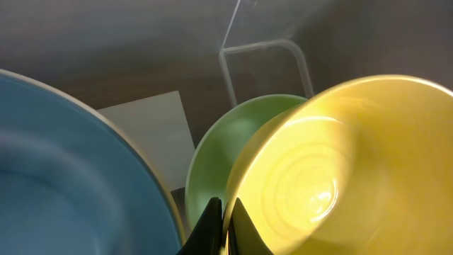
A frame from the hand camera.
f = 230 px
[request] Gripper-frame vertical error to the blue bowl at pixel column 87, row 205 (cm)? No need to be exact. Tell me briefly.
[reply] Go 3 centimeters down.
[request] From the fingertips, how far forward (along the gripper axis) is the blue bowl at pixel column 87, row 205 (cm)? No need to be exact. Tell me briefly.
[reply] Estimated 3 centimeters.
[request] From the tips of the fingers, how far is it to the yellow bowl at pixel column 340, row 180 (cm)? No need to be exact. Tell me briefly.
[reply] It's 7 centimeters.
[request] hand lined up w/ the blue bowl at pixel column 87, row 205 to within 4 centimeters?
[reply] No.
